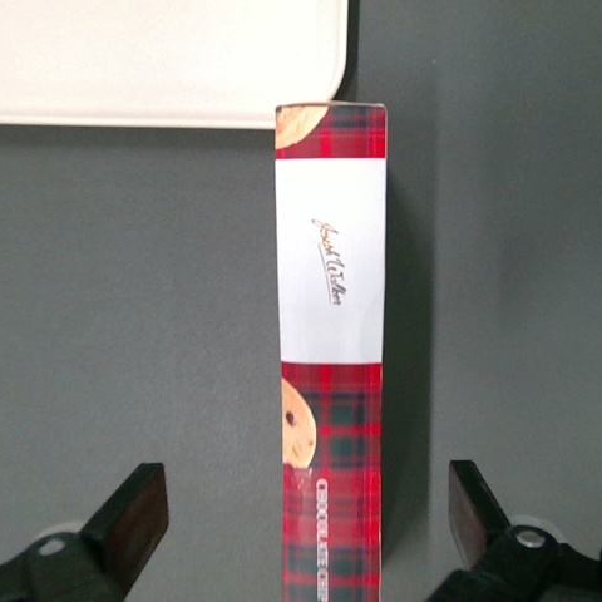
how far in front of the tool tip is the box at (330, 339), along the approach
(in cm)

Roughly 2 cm ahead of the tips.

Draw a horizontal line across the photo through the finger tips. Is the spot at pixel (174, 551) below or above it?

In the photo, the spot at pixel (174, 551) is below the finger tips.

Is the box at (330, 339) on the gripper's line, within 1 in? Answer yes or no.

No

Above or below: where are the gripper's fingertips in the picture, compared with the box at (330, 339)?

In the picture, the gripper's fingertips are below the box at (330, 339).

